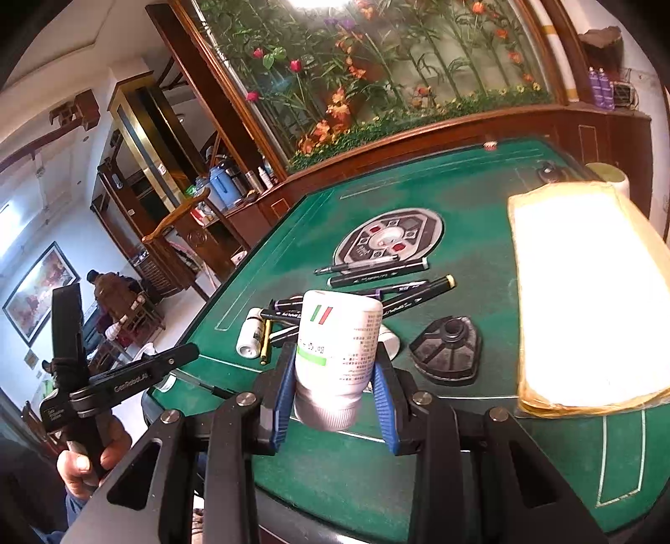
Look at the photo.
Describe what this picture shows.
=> A black gripper holds a white bottle upside down above a table scattered with markers and other small items, in a room with wooden furniture and a floral wall panel.
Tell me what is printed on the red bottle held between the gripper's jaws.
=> The bottle between the jaws is white, not red, and its printed text is too small to read clearly.
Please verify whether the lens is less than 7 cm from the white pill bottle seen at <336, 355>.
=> nope
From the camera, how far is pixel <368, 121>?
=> 126.2 cm
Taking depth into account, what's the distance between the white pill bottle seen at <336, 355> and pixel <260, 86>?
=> 177.3 cm
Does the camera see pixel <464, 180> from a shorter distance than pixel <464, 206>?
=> nope
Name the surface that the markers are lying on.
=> A worn green tabletop with white lines
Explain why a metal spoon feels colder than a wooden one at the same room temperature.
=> Metal conducts heat away from your hand faster than wood does.
